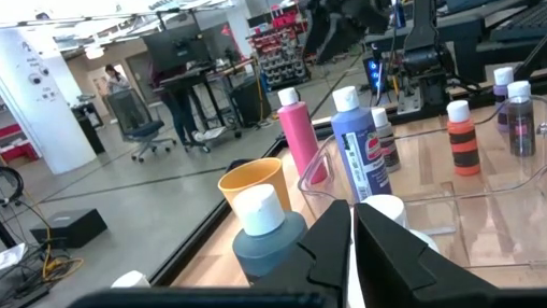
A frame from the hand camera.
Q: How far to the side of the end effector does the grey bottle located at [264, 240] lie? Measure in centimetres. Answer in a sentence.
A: I'd say 4.5 cm to the left.
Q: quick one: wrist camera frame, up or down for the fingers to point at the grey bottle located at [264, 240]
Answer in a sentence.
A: That's a move down.
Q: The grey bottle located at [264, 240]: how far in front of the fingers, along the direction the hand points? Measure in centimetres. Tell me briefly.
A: Looks like 9.5 cm.
